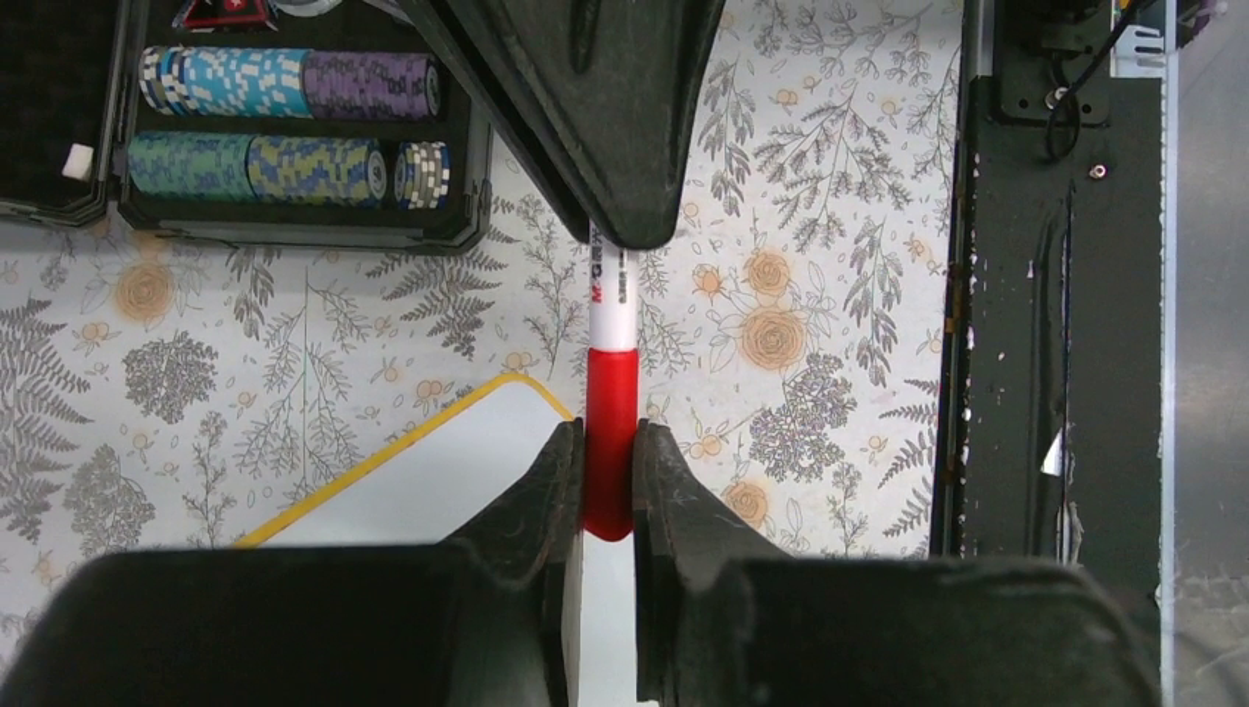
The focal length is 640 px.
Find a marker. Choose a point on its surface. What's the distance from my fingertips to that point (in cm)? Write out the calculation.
Where the fingertips would meet: pixel (618, 440), depth ≈ 14.9 cm
Marker: pixel (613, 264), depth ≈ 12.6 cm
Forward = object depth - fingertip depth = 12.6 - 14.9 = -2.3 cm
Right of the fingertips ≈ -0.1 cm
Down from the fingertips ≈ -3.8 cm
Total distance = √(forward² + right² + down²) = √((-2.3)² + (-0.1)² + (-3.8)²) = 4.4 cm
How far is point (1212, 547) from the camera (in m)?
0.383
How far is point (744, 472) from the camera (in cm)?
39.6
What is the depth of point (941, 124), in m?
0.415
